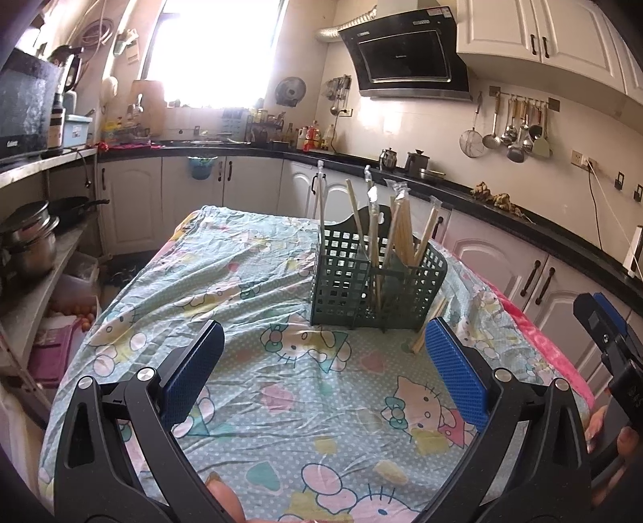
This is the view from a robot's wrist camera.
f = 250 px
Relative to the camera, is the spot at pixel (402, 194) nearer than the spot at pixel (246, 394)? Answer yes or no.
no
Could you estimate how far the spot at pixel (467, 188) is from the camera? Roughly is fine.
117 cm
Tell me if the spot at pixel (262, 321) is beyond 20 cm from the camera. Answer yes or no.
yes
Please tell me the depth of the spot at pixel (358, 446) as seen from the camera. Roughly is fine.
17 cm
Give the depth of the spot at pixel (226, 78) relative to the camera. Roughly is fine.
156 cm
